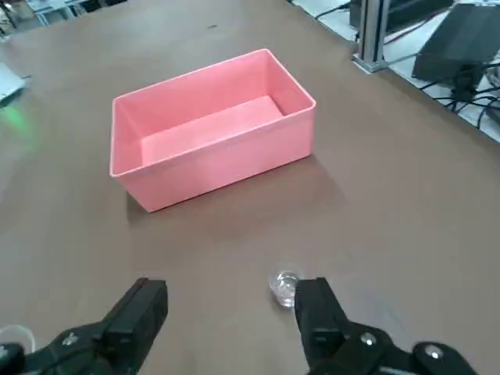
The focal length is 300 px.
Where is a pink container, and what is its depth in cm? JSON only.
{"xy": [208, 128], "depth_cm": 63.3}
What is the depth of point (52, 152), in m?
0.690
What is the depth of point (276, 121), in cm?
44.0
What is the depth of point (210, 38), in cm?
96.1
